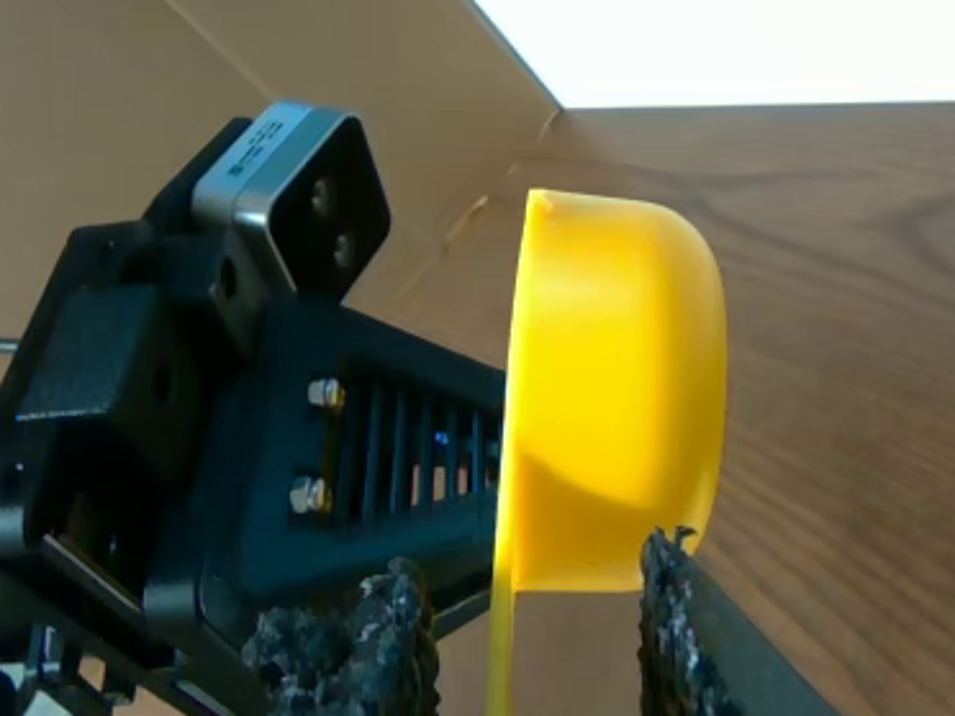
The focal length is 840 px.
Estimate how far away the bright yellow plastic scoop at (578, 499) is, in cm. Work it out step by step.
Actual span: about 2.9 cm
Opposite edges: (498, 493), (710, 510)
Span in pixels = sqrt((710 - 498)^2 + (510 - 493)^2) = 213 px
Depth = focal length * actual span / span in pixels = 840 * 2.9 / 213 = 11.4 cm
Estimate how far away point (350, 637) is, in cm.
8.1
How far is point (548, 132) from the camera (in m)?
0.940
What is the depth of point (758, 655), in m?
0.070
